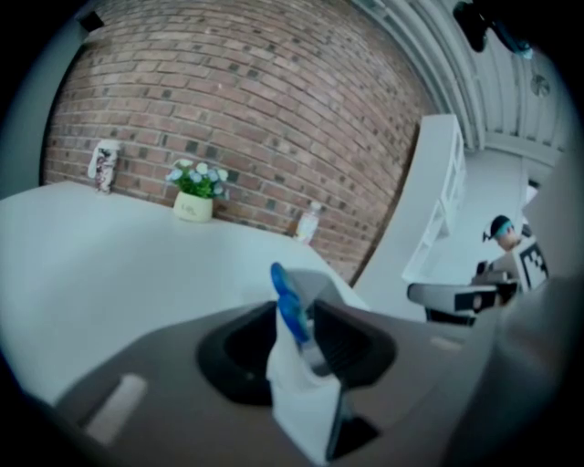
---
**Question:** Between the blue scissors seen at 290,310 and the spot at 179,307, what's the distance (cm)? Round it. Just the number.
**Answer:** 16

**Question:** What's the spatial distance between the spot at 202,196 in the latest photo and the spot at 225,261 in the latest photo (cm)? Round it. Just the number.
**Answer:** 23

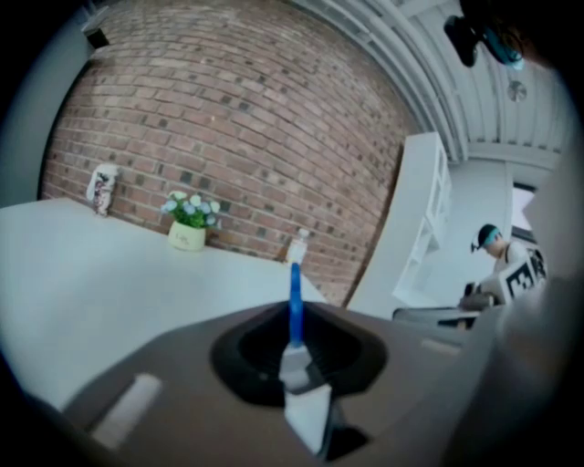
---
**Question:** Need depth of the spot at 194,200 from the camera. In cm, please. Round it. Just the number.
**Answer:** 37

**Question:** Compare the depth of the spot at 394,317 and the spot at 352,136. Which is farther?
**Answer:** spot at 352,136

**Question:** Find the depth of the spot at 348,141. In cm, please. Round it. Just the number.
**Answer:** 63

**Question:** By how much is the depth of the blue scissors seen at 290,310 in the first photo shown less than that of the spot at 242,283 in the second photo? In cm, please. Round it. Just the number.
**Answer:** 26

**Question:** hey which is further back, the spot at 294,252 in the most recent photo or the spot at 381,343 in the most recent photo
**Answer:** spot at 294,252 in the most recent photo

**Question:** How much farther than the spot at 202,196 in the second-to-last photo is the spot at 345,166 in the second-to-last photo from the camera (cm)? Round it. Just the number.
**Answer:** 24

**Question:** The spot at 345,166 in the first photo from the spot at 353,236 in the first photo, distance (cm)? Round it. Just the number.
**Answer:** 41

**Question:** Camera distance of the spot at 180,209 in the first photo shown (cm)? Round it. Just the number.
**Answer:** 34

